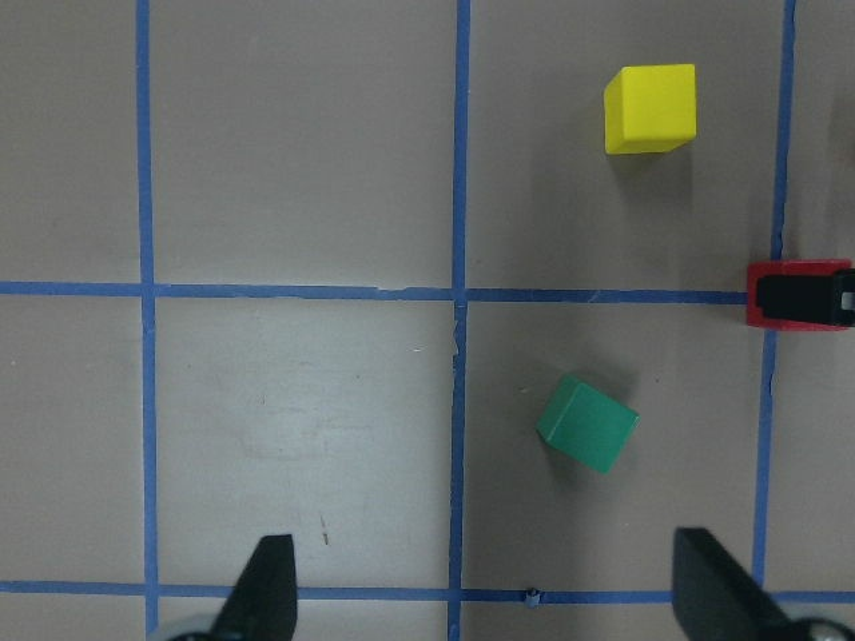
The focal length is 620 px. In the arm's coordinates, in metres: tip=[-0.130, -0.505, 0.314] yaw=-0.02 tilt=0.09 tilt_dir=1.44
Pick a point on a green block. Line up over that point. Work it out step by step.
Green block: at (583, 423)
Where the gripper would land: (447, 387)
Offset right in the picture ~ 0.092 m
Offset up in the picture ~ -0.021 m
Picture right, in the arm's axes = (cos(yaw), sin(yaw)) = (cos(-0.02), sin(-0.02)) = (1.000, -0.020)
Picture up, in the arm's axes = (-sin(yaw), cos(yaw)) = (0.020, 1.000)
Move = offset right * picture right + offset up * picture up = 0.092 * (1.000, -0.020) + (-0.021) * (0.020, 1.000) = (0.092, -0.023) m
New position = tip + move = (-0.130, -0.505) + (0.092, -0.023) = (-0.038, -0.528) m
Distance to move = sqrt(0.092**2 + (-0.023)**2) = 0.095 m
Already lined up (within 0.02 m)? 0.095 >= 0.02, so no
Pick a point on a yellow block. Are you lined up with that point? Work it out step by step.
Yellow block: at (651, 100)
Where the gripper would land: (447, 387)
Offset right in the picture ~ 0.140 m
Offset up in the picture ~ 0.198 m
Picture right, in the arm's axes = (cos(yaw), sin(yaw)) = (cos(-0.02), sin(-0.02)) = (1.000, -0.020)
Picture up, in the arm's axes = (-sin(yaw), cos(yaw)) = (0.020, 1.000)
Move = offset right * picture right + offset up * picture up = 0.140 * (1.000, -0.020) + 0.198 * (0.020, 1.000) = (0.144, 0.195) m
New position = tip + move = (-0.130, -0.505) + (0.144, 0.195) = (0.014, -0.310) m
Distance to move = sqrt(0.144**2 + 0.195**2) = 0.242 m
Lined up (within 0.02 m)? 0.242 >= 0.02, so no
